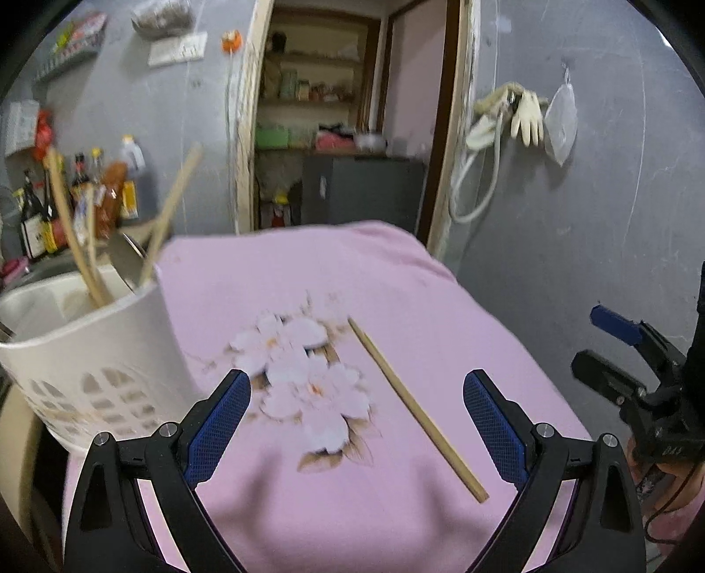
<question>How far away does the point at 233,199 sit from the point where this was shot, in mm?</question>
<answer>About 695 mm.</answer>
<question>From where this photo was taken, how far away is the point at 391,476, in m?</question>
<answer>0.157 m from the camera.</answer>
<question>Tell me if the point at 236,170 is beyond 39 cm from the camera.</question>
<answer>yes</answer>
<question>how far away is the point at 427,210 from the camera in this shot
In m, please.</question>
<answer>Estimated at 1.031 m.</answer>
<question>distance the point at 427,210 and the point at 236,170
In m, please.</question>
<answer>Straight line: 0.733 m.</answer>
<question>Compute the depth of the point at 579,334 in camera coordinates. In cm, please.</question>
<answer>Roughly 57.6 cm.</answer>
